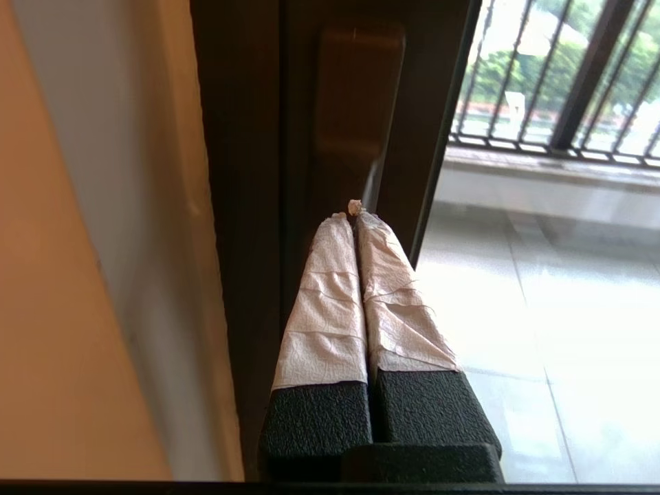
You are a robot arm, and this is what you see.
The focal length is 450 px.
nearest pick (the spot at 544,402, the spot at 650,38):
spot at 544,402
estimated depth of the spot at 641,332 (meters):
1.54
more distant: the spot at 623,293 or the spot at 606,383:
spot at 623,293
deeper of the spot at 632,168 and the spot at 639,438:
spot at 632,168
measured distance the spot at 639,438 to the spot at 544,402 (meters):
0.25
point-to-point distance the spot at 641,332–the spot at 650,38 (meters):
1.03
